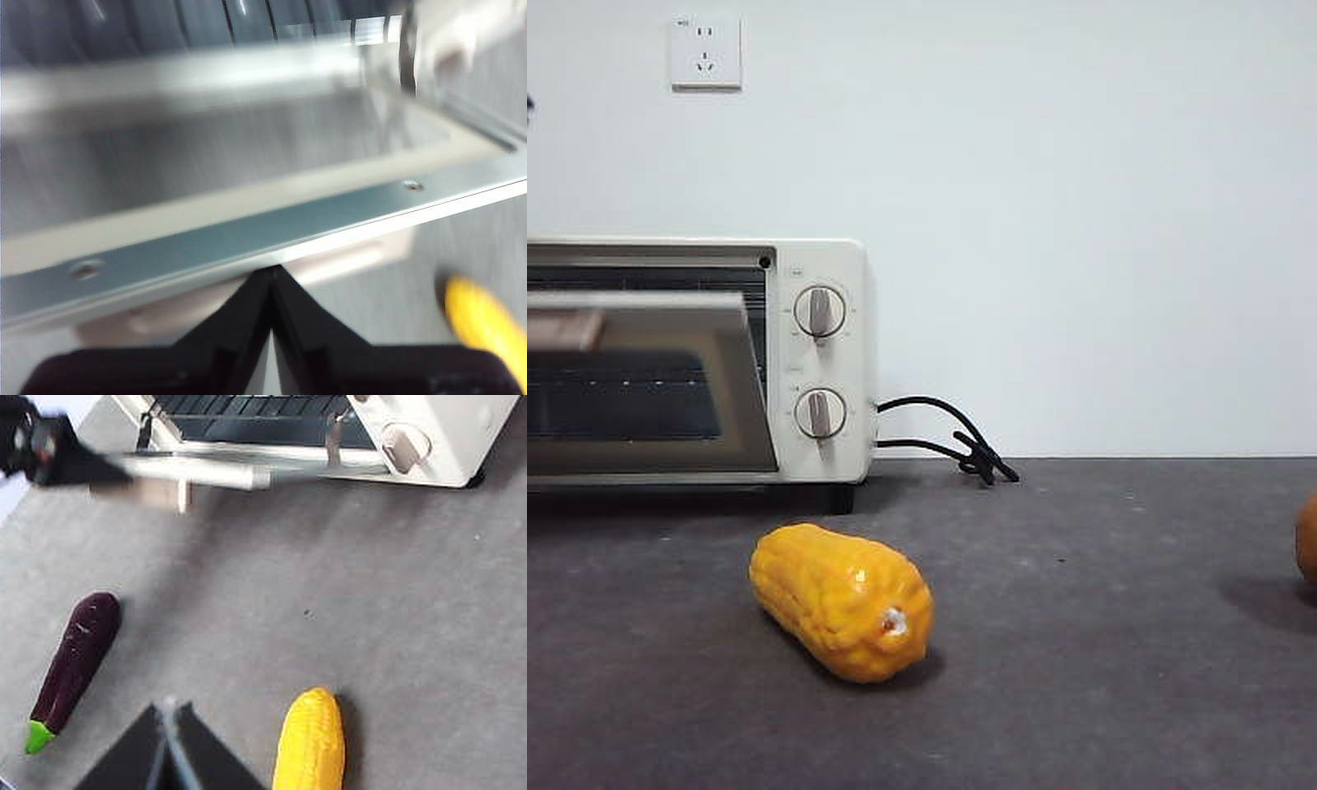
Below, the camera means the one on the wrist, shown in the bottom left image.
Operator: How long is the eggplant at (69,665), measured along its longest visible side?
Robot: 6.6 in
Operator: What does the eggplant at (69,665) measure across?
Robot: 1.6 in
